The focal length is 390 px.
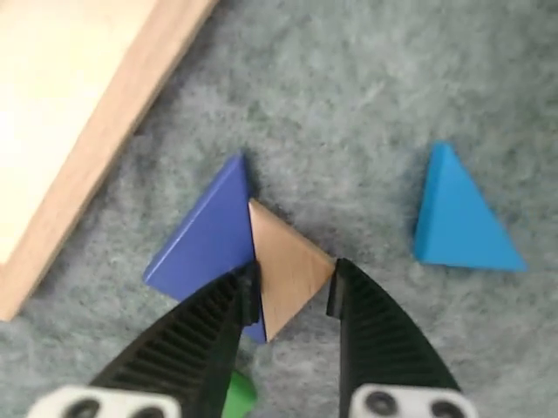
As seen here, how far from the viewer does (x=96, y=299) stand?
0.424 ft

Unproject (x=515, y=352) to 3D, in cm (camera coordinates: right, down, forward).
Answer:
(8.7, 5.3, 14.3)

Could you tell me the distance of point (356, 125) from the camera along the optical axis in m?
0.110

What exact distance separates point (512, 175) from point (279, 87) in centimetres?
7.4

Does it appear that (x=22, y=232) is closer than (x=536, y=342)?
Yes

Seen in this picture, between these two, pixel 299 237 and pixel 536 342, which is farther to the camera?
pixel 536 342

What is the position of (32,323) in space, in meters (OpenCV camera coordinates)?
(-0.080, 0.039, 0.131)

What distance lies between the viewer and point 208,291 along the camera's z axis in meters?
0.105

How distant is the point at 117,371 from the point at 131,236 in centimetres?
4.8

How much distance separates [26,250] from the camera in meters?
0.111

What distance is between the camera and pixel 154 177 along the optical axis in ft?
0.372

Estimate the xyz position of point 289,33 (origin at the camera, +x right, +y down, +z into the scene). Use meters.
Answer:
(0.004, -0.043, 0.100)

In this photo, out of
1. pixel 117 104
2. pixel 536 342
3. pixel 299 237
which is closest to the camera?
pixel 117 104

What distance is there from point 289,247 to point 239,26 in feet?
0.198

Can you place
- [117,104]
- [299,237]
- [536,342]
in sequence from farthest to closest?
[536,342] → [299,237] → [117,104]

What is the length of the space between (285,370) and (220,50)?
110mm

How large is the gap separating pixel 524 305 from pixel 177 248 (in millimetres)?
117

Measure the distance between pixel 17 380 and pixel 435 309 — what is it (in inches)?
5.83

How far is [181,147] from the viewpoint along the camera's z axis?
4.35 inches

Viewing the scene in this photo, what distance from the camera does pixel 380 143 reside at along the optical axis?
0.113 m

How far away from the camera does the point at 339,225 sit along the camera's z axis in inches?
4.83

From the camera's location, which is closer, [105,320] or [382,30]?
[382,30]

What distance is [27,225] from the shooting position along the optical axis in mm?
113
